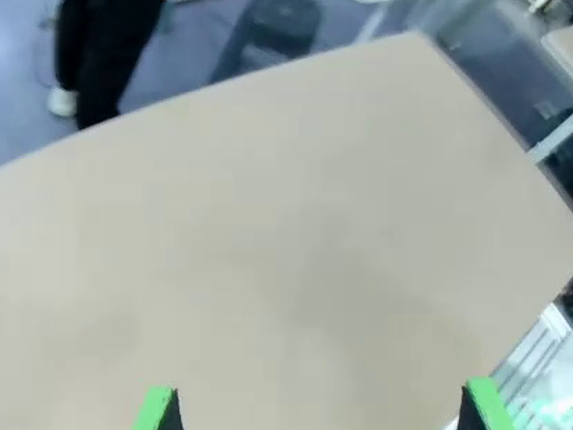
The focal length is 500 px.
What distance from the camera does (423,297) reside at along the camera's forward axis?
27.26 inches

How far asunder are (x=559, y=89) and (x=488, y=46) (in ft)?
2.05

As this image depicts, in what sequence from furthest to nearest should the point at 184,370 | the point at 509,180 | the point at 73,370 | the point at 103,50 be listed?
the point at 103,50 → the point at 509,180 → the point at 184,370 → the point at 73,370

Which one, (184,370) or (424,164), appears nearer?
(184,370)

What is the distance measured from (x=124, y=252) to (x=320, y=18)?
139.4 cm

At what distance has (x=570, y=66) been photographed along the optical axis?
1542 mm

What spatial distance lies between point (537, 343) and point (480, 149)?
0.40m

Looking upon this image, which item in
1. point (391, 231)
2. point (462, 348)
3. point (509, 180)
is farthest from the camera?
point (509, 180)

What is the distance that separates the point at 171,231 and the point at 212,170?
4.39 inches

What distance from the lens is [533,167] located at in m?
0.94

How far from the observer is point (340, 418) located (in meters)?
0.57

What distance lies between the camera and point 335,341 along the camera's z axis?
0.61 metres

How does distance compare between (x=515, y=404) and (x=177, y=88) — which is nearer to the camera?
(x=515, y=404)

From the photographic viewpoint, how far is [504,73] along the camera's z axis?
9.377 feet

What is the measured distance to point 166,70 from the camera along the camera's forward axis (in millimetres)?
1949

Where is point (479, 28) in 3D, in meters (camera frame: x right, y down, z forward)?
(1.252, -1.261, 3.035)

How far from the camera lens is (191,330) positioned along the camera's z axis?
56.6cm

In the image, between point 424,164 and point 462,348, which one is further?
point 424,164

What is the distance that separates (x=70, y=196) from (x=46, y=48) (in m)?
1.58

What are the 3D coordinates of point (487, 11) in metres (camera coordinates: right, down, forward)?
(1.404, -1.480, 3.220)

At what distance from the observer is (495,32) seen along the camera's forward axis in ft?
10.19

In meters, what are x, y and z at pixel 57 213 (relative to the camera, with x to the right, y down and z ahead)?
(-0.284, -0.006, 0.584)

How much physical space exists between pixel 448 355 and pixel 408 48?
2.097ft
